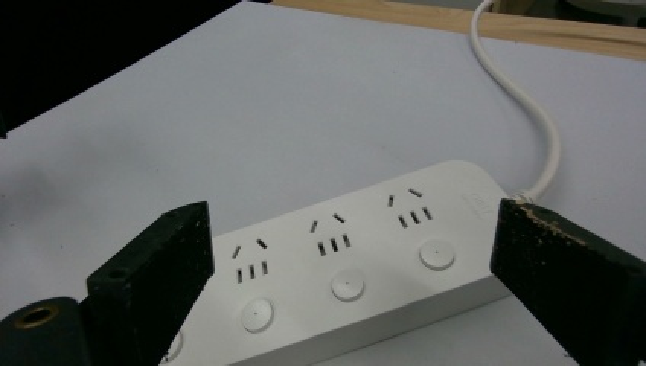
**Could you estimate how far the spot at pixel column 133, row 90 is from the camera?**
Close to 14.8 inches.

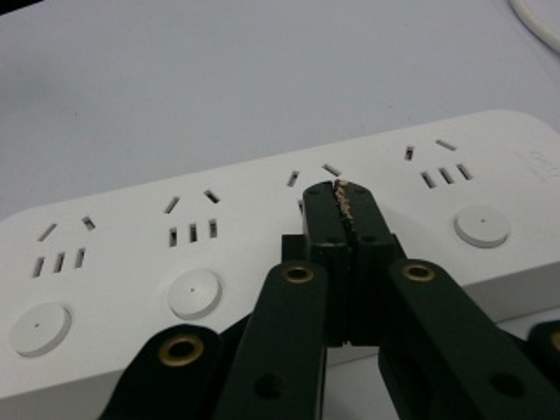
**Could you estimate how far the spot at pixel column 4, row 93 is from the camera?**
Close to 11.1 inches.

